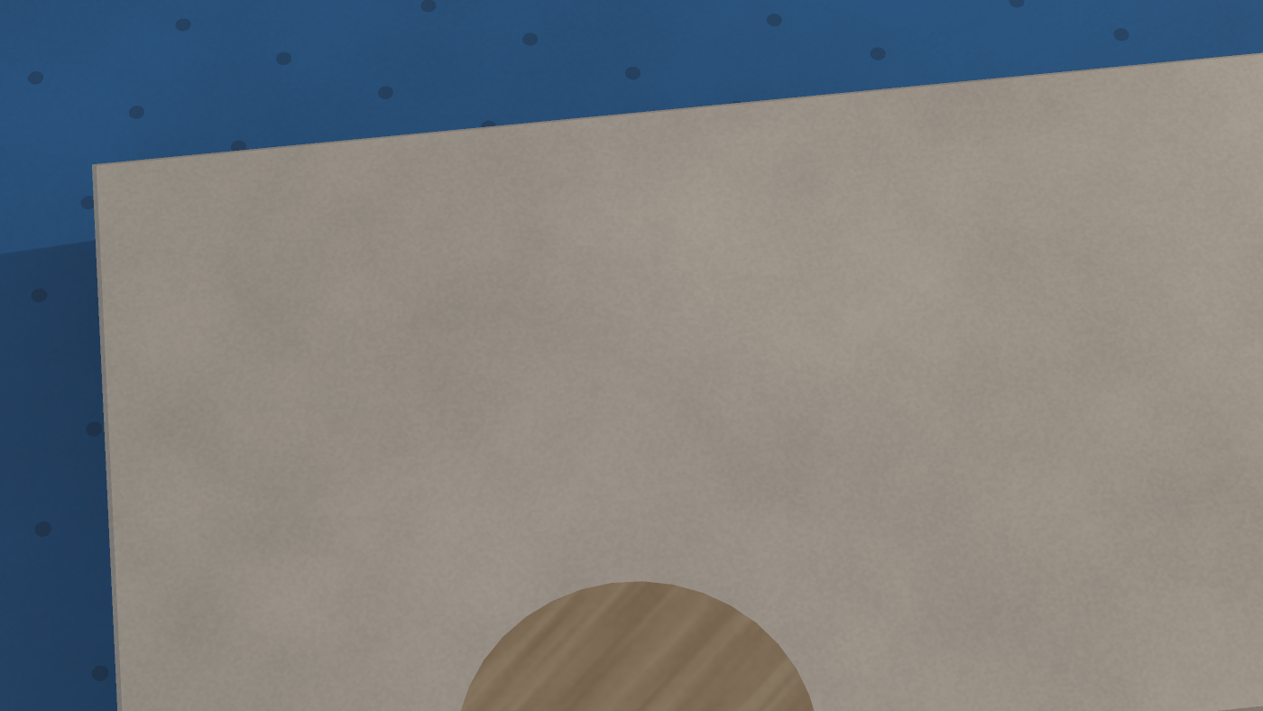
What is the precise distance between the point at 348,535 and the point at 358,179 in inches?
2.50

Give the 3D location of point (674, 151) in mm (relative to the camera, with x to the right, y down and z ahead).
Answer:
(7, -34, 531)

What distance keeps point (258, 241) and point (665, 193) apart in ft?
0.218

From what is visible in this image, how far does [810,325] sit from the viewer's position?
0.516m

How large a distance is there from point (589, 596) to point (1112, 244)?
0.878ft

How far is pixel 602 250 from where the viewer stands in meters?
0.522

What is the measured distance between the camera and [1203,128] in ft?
1.750

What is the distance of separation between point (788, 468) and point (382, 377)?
0.066 metres

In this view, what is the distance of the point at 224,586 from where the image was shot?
49.5 centimetres

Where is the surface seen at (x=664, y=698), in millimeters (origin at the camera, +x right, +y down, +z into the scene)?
(3, 28, 267)

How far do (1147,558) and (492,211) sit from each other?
0.390ft

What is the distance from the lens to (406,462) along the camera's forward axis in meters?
0.504

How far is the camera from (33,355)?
54.1 centimetres

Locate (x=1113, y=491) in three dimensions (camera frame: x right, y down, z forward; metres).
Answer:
(0.075, 0.021, 0.503)

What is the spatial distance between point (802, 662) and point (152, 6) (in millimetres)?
176

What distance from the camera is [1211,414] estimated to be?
0.509 metres

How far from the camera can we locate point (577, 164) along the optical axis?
1.736 ft

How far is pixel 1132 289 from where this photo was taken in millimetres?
519
